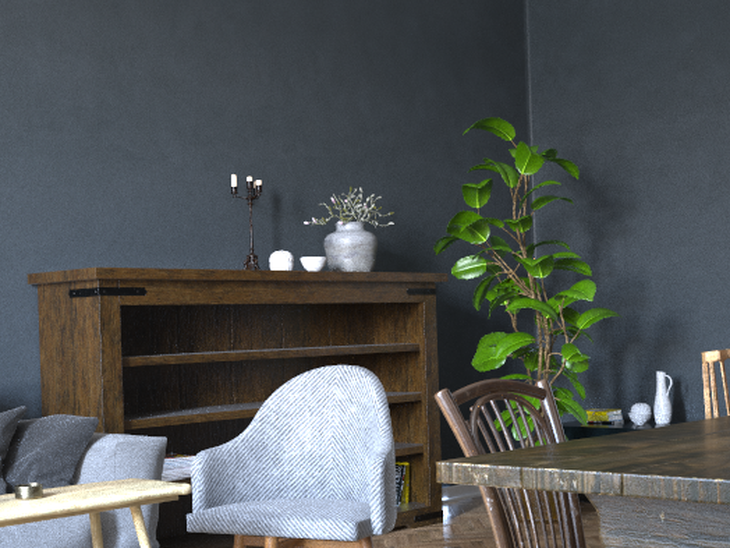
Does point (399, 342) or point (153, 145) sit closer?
point (153, 145)

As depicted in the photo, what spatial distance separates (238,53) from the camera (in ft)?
18.3

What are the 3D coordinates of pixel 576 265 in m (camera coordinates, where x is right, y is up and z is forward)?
(1.00, 0.04, 5.84)

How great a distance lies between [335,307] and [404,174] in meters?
0.88

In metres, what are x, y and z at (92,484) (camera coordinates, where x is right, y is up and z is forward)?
(-0.69, -0.54, 3.17)

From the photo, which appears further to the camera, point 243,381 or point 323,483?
point 243,381

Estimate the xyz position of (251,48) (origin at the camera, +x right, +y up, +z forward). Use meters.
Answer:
(-0.51, 1.01, 5.63)

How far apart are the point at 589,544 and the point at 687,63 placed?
2.72 metres

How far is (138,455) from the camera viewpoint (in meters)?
3.99

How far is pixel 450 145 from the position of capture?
660cm

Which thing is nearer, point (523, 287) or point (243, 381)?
point (243, 381)

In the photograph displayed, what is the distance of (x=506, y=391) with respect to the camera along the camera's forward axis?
2.30 meters

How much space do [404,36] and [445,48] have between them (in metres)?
0.32

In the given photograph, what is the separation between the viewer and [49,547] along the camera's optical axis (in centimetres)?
367

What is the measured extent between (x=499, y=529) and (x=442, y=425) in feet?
14.2

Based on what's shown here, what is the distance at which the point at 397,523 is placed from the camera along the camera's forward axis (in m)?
5.53

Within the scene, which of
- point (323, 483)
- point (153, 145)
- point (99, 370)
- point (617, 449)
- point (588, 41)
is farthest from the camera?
point (588, 41)

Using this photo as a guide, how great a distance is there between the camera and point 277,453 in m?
3.80

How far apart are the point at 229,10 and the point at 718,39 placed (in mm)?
2514

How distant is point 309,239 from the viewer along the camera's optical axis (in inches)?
229

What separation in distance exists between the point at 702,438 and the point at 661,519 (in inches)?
11.7

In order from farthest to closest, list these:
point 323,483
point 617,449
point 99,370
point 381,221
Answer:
point 381,221 → point 99,370 → point 323,483 → point 617,449

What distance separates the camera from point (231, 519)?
3.49 meters
